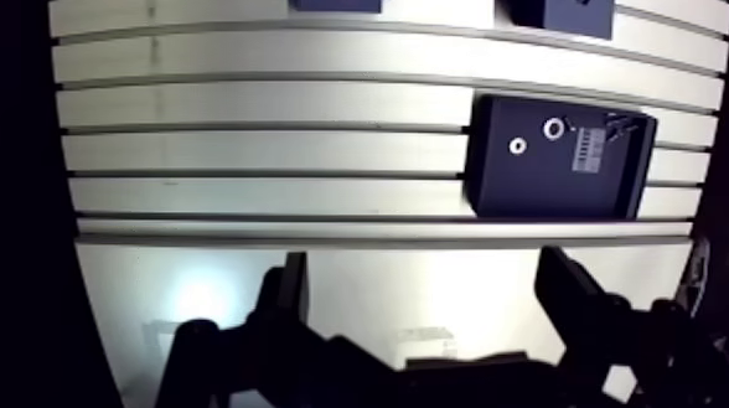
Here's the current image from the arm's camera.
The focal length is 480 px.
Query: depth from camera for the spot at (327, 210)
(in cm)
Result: 49.9 cm
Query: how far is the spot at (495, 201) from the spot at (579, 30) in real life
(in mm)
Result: 204 mm
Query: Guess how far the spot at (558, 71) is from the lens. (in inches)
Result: 18.0 in
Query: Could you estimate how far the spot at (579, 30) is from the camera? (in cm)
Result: 37.4 cm
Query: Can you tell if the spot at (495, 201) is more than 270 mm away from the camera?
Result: yes
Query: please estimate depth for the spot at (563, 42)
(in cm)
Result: 45.1 cm
